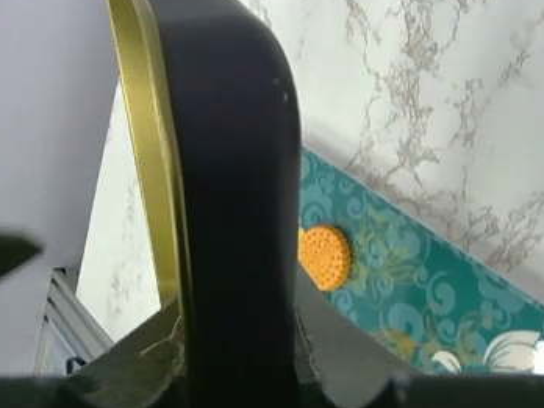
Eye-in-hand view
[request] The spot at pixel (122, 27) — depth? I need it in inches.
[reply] Around 8.6 inches.
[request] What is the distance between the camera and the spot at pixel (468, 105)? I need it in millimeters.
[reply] Somewhere near 384 millimeters.
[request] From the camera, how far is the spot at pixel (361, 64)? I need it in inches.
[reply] Roughly 17.7 inches from the viewpoint.
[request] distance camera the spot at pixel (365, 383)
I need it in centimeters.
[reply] Somewhere near 7.3 centimeters.
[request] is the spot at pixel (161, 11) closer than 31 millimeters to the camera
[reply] no
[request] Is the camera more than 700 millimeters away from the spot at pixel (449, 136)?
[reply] no
